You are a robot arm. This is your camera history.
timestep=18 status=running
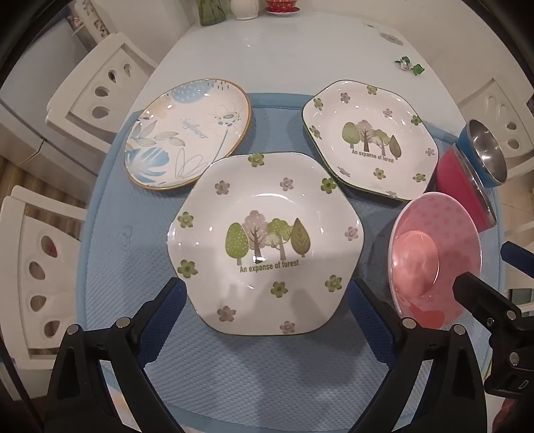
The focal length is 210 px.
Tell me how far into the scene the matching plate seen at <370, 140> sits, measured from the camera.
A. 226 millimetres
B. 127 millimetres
A. 226 millimetres
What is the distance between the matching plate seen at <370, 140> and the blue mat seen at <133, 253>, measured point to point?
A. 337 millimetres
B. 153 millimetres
A. 337 millimetres
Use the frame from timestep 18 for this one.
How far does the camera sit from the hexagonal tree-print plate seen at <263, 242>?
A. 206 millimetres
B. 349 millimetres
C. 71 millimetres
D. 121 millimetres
A. 206 millimetres
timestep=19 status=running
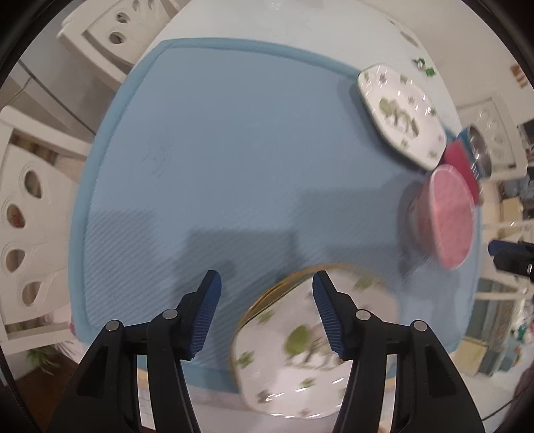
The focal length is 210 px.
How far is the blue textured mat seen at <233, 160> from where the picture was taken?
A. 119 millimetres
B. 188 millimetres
B. 188 millimetres
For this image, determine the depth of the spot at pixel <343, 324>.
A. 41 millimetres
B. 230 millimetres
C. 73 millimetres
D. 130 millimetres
C. 73 millimetres
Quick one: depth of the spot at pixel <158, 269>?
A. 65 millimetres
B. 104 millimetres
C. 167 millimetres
C. 167 millimetres
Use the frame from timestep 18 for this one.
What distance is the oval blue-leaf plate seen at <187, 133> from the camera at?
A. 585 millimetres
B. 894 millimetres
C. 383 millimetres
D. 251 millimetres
D. 251 millimetres
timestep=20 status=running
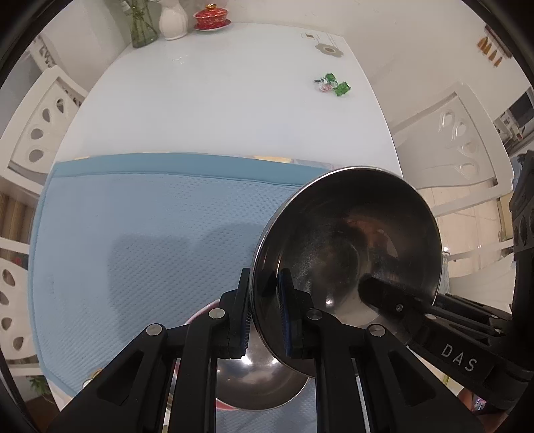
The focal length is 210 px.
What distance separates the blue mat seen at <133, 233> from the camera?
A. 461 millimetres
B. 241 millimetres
B. 241 millimetres
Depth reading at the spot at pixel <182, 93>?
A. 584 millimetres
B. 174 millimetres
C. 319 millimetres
C. 319 millimetres
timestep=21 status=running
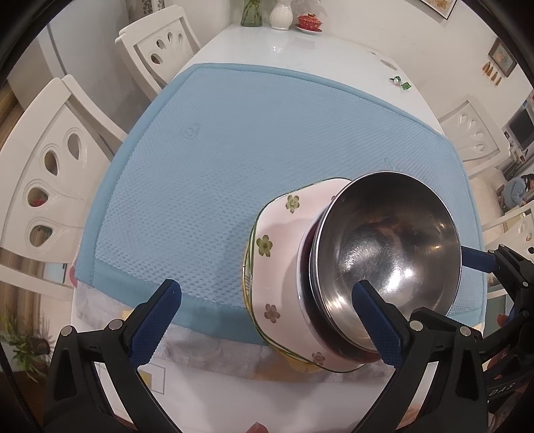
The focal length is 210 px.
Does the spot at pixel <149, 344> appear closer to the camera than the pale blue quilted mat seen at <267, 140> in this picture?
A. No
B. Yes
B. Yes
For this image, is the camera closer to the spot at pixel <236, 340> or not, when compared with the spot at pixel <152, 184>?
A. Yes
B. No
A. Yes
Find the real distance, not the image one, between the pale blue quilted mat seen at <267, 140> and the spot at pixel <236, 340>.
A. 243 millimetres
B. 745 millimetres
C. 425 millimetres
A. 243 millimetres
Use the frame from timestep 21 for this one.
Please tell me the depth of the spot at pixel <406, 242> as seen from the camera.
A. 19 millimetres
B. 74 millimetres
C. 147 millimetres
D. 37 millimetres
C. 147 millimetres
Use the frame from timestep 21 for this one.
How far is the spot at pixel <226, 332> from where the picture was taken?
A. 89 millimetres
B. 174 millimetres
B. 174 millimetres
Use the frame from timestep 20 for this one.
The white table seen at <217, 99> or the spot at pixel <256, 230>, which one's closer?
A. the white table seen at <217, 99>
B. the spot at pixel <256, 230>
B. the spot at pixel <256, 230>
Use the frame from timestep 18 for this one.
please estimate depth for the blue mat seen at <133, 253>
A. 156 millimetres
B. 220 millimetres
B. 220 millimetres
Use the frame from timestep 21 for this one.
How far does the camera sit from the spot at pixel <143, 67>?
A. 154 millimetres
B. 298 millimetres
B. 298 millimetres
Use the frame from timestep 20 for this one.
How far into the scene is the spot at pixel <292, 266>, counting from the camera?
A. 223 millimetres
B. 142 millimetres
B. 142 millimetres
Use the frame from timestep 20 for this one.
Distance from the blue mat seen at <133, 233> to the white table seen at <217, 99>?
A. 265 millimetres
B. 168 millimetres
A. 265 millimetres
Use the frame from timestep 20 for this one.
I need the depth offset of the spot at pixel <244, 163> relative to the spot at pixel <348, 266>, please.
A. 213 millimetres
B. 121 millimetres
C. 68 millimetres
B. 121 millimetres
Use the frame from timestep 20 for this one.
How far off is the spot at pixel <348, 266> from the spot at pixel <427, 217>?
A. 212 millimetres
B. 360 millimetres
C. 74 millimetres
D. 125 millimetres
C. 74 millimetres
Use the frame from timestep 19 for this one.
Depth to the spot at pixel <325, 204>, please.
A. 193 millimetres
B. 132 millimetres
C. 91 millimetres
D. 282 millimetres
A. 193 millimetres
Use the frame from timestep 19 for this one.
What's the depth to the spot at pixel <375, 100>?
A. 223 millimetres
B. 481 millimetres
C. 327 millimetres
A. 223 millimetres
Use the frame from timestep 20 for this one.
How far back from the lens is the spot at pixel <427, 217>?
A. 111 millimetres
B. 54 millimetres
A. 111 millimetres
